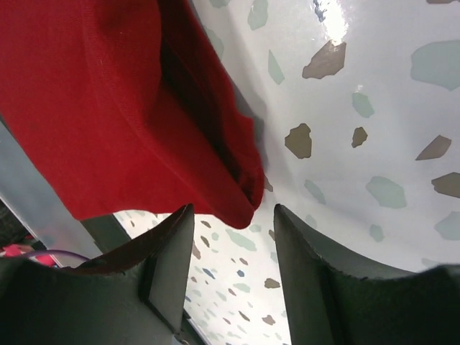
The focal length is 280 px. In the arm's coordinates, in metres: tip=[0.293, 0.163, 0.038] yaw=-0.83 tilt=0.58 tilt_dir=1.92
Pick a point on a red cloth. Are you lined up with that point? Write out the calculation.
Red cloth: pixel (117, 102)
Where the gripper would land: (238, 204)
Offset right in the picture: about -0.042 m
Offset up in the picture: about 0.060 m
Picture right, in the arm's axes = (cos(yaw), sin(yaw)) = (cos(-0.83), sin(-0.83)) = (0.675, -0.738)
Picture up, in the arm's axes = (-sin(yaw), cos(yaw)) = (0.738, 0.675)
Move = offset right * picture right + offset up * picture up = -0.042 * (0.675, -0.738) + 0.060 * (0.738, 0.675) = (0.016, 0.071) m
Target = tip + move = (0.293, 0.163) + (0.016, 0.071) = (0.309, 0.234) m
Length of the move = sqrt(0.016^2 + 0.071^2) = 0.073 m
Lined up (within 0.02 m)? 0.073 >= 0.02, so no
